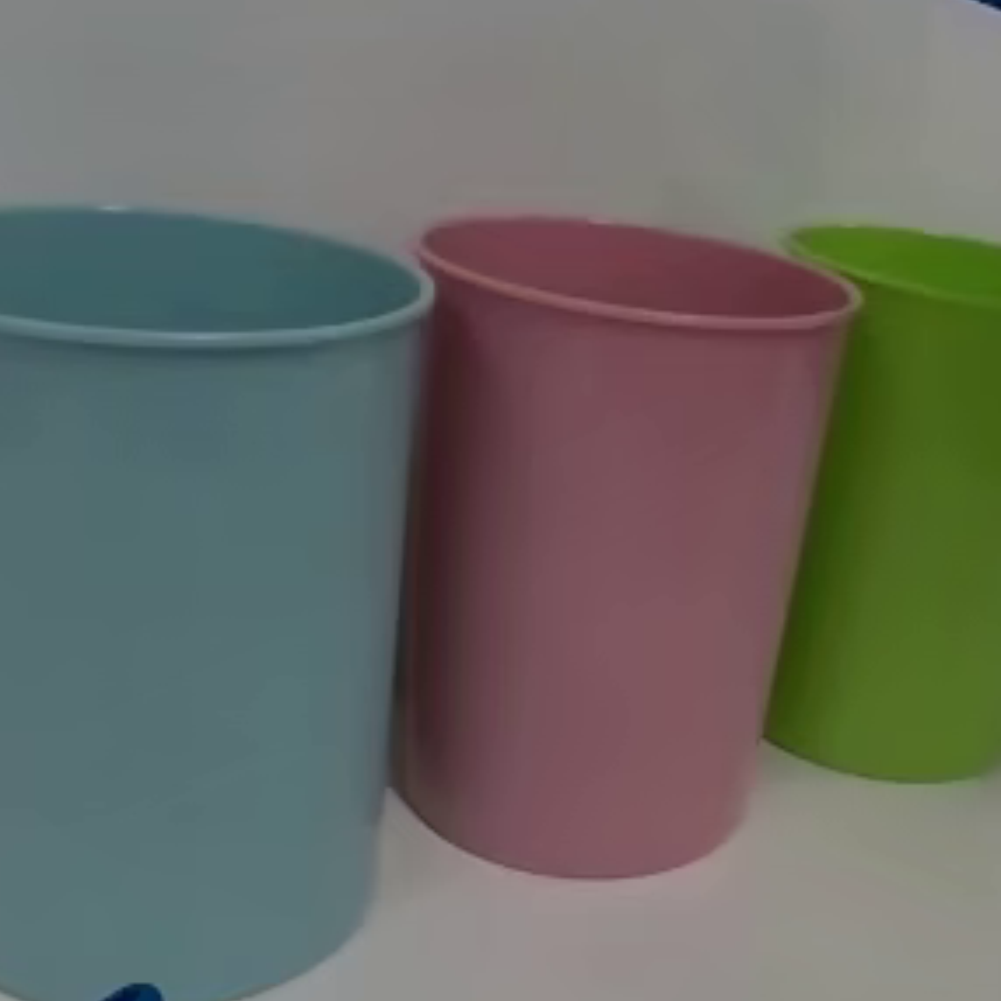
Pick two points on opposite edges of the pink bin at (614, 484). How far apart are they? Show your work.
Real size ≈ 26.4 cm
Opposite edges: (571, 872), (642, 228)
Apparent size = √((642 − 571)² + (872 − 228)²) = 648 px
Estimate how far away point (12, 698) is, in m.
0.377
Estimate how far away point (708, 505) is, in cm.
45.9
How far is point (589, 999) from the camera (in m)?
0.452
